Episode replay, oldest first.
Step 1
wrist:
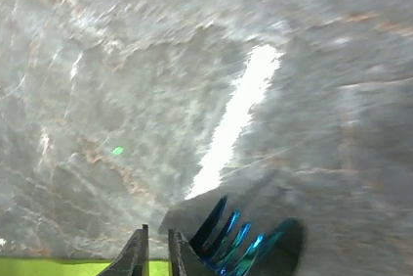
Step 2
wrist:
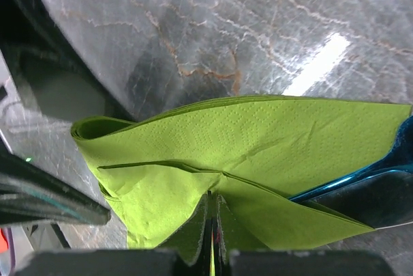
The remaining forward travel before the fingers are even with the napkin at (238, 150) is 0.01 metres.
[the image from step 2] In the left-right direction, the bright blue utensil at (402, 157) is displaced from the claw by 0.07 metres to the right.
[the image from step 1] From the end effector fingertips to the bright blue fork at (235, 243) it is 0.03 metres.
